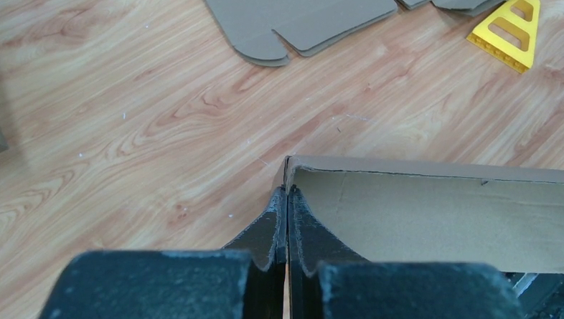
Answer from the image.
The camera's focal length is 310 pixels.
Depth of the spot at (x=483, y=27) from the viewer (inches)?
~16.9 inches
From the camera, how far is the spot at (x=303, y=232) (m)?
~0.090 metres
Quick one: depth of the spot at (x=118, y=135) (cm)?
~36.4 centimetres
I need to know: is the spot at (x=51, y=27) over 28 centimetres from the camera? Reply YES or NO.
YES
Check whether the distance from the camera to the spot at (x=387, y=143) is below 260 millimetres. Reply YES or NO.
NO
